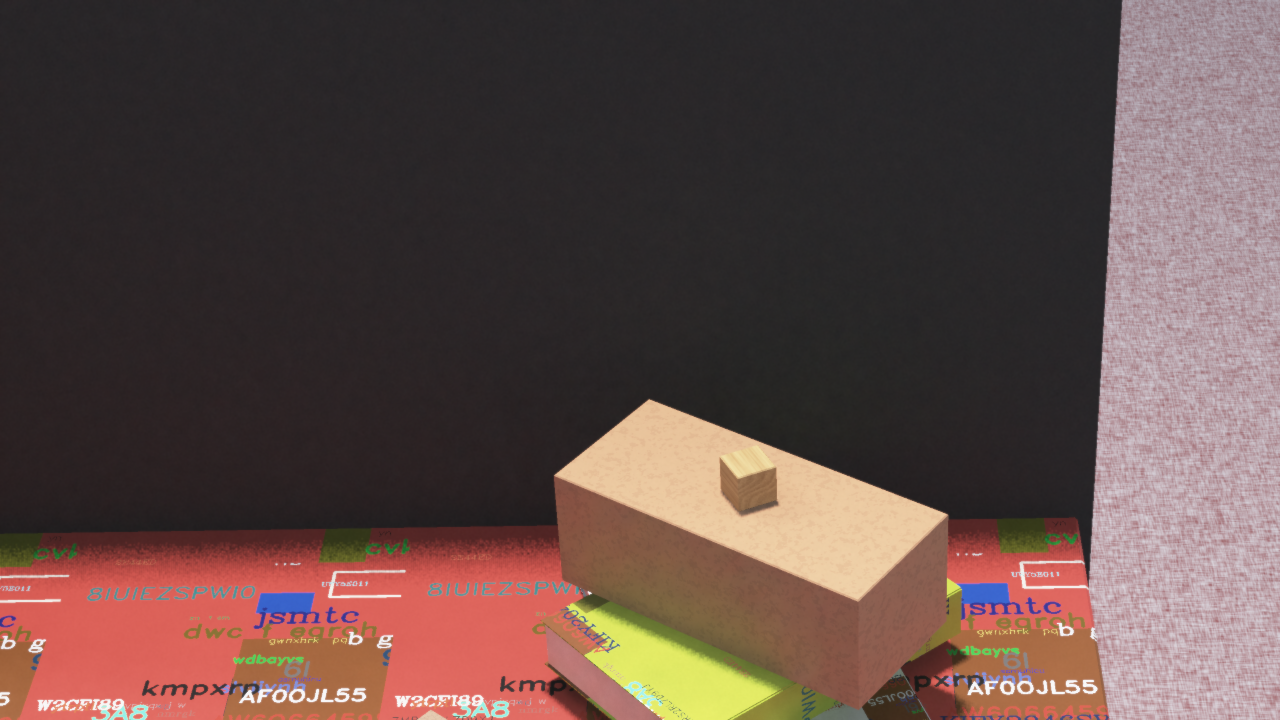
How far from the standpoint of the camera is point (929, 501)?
1785 millimetres

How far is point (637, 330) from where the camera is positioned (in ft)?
5.638

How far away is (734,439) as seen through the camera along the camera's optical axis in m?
1.654

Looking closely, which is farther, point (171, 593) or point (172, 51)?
point (171, 593)

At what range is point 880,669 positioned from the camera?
1570 mm

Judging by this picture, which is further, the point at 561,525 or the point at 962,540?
the point at 962,540

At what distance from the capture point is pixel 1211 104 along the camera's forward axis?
156.49 inches

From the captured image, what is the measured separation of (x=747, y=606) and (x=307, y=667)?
0.994ft

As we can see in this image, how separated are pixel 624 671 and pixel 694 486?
11.9 centimetres

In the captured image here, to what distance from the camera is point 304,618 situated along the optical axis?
1.739 m

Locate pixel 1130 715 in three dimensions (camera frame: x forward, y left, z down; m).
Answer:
(2.864, -0.526, 0.381)

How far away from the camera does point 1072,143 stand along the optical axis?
5.348 ft

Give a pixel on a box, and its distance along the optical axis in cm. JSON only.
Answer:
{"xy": [760, 570], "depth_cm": 155.7}

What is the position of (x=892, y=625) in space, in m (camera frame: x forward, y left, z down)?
(1.565, -0.148, 0.156)

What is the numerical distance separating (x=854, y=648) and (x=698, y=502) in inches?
5.32

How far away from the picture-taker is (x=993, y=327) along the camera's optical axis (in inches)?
67.18

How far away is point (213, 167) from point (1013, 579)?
57.7cm
